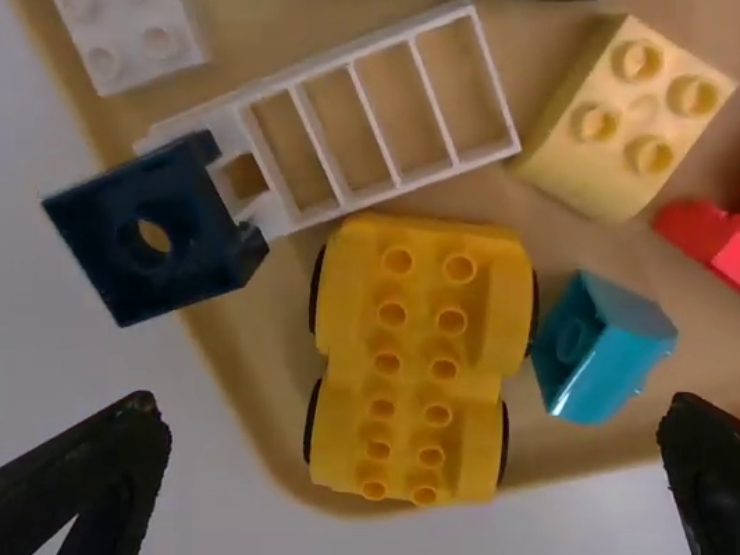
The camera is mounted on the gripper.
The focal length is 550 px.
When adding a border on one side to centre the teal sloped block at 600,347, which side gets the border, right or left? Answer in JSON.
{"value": "right"}
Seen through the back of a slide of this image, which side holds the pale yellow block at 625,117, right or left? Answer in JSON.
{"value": "left"}
